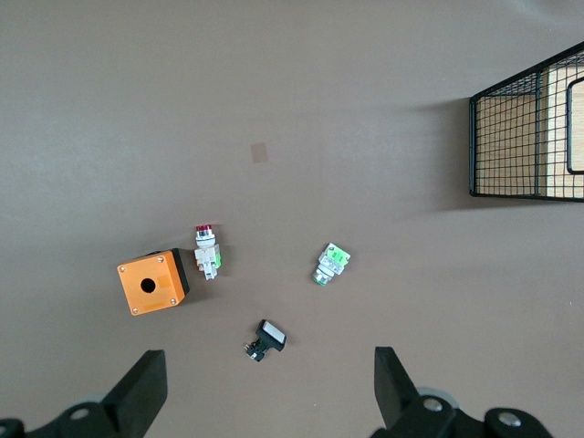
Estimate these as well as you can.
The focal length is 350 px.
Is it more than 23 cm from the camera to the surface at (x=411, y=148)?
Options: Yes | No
Yes
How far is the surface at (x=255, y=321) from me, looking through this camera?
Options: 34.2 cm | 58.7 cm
58.7 cm
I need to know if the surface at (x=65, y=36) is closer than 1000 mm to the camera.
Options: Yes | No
Yes
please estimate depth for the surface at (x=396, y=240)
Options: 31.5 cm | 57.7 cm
57.7 cm
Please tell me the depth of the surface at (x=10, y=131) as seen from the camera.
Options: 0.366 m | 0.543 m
0.543 m
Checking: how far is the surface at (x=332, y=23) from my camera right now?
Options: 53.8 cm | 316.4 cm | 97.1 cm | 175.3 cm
53.8 cm
